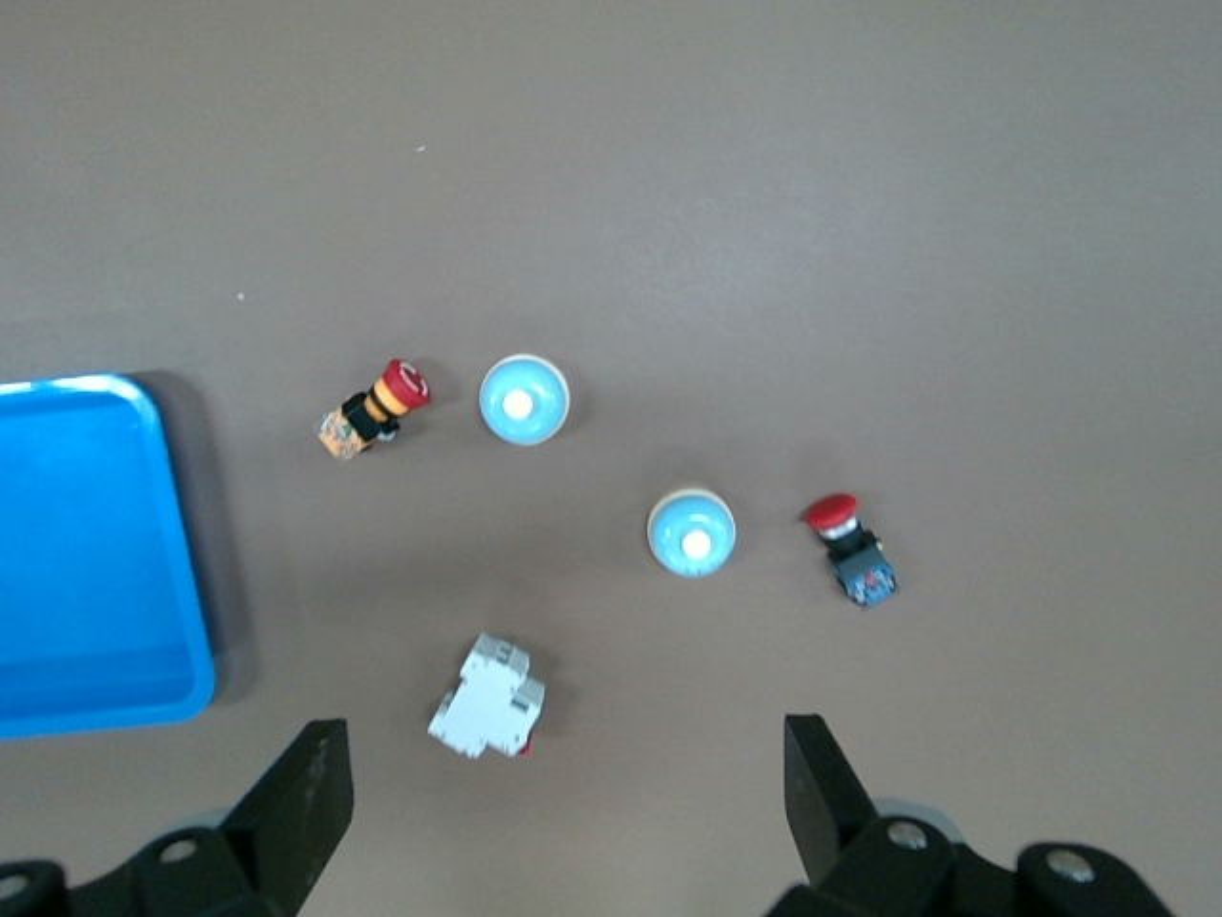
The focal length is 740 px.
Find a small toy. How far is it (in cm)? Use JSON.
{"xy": [854, 553], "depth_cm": 52.7}
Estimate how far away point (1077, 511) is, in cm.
54.2
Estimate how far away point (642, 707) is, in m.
0.578
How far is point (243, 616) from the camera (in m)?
0.569
